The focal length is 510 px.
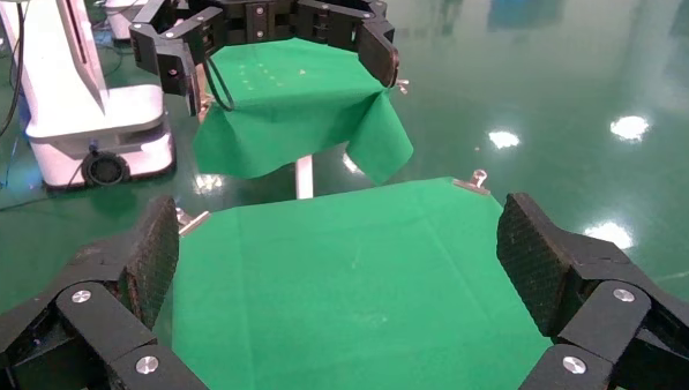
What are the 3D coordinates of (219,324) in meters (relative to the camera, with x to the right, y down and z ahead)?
(-0.175, 0.181, 0.695)

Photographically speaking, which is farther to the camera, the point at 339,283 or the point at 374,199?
the point at 374,199

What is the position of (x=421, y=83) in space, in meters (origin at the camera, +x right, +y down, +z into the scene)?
(0.382, -0.559, 2.545)

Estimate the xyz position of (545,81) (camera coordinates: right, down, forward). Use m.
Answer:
(1.005, -0.573, 2.590)

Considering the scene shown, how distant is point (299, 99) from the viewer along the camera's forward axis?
1.428 m

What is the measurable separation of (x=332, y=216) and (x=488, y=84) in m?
1.884

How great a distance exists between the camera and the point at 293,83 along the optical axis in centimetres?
147.0

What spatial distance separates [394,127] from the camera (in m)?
1.507

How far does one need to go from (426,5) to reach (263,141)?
8.370ft

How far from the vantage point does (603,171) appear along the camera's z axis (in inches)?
77.00

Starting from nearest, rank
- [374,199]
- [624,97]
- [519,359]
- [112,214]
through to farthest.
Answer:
1. [519,359]
2. [374,199]
3. [112,214]
4. [624,97]

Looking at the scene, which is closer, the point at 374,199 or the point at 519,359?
the point at 519,359

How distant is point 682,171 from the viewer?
1.967m

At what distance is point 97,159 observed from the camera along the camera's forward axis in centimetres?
203.8

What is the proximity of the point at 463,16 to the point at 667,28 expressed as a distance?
1234 millimetres

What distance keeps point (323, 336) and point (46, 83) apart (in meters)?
1.759

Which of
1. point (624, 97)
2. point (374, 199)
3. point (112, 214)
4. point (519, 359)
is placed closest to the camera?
point (519, 359)

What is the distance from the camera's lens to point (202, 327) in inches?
27.20

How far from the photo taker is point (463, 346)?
26.71 inches

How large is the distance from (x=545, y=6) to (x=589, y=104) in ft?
4.899

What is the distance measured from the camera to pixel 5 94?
2719mm

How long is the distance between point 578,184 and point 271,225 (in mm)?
1402
